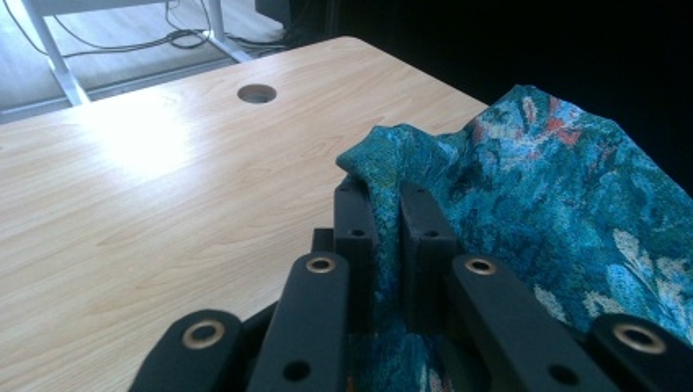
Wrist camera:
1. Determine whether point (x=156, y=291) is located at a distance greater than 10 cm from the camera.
Yes.
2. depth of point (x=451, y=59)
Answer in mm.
1249 mm, roughly.
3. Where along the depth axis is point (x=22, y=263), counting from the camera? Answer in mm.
254 mm.
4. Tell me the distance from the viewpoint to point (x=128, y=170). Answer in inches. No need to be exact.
Roughly 13 in.
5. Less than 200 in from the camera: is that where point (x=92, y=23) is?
Yes.
